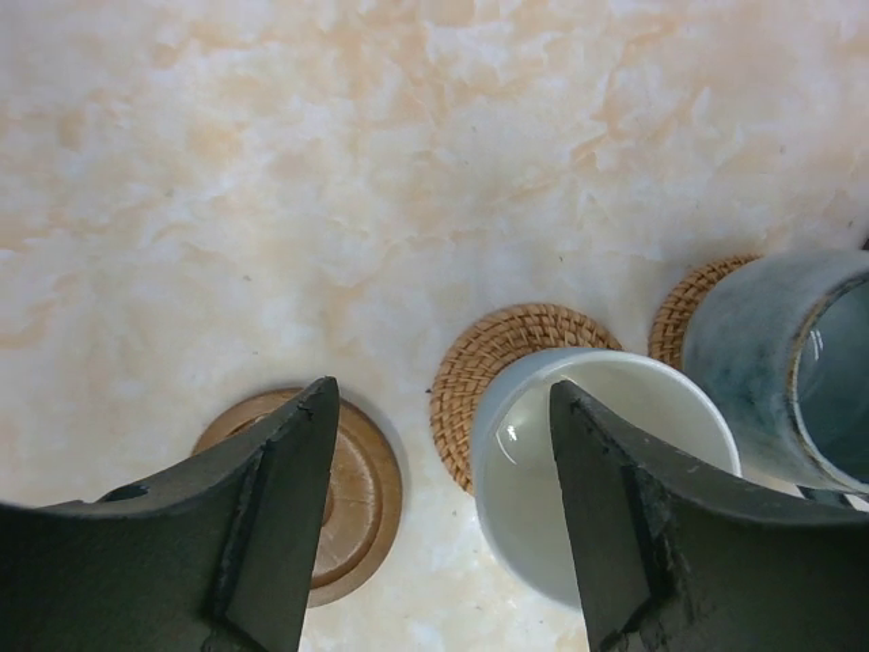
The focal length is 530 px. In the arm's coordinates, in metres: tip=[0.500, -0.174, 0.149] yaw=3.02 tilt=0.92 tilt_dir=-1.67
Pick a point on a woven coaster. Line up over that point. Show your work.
Woven coaster: at (518, 332)
Where the gripper would land: (455, 377)
Offset right in the image ≈ 0.032 m
Offset up in the image ≈ 0.022 m
Image right, in the arm's axes = (cos(yaw), sin(yaw)) = (cos(3.02), sin(3.02)) = (-0.993, 0.121)
Image up, in the arm's axes = (-sin(yaw), cos(yaw)) = (-0.121, -0.993)
Move = offset right × image right + offset up × image up = 0.032 × (-0.993, 0.121) + 0.022 × (-0.121, -0.993) = (-0.034, -0.018) m
Target = tip + move = (0.500, -0.174) + (-0.034, -0.018) = (0.466, -0.192) m
Distance to move = √((-0.034)² + (-0.018)²) = 0.038 m
Lined up to begin with (within 0.02 m)? 0.038 ≥ 0.02, so no
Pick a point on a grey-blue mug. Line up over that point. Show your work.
Grey-blue mug: at (777, 338)
Where the gripper would land: (455, 377)
Offset right in the image ≈ 0.113 m
Offset up in the image ≈ 0.016 m
Image right, in the arm's axes = (cos(yaw), sin(yaw)) = (cos(3.02), sin(3.02)) = (-0.993, 0.121)
Image up, in the arm's axes = (-sin(yaw), cos(yaw)) = (-0.121, -0.993)
Move = offset right × image right + offset up × image up = 0.113 × (-0.993, 0.121) + 0.016 × (-0.121, -0.993) = (-0.114, -0.002) m
Target = tip + move = (0.500, -0.174) + (-0.114, -0.002) = (0.386, -0.176) m
Distance to move = √((-0.114)² + (-0.002)²) = 0.114 m
Lined up to begin with (within 0.02 m)? 0.114 ≥ 0.02, so no
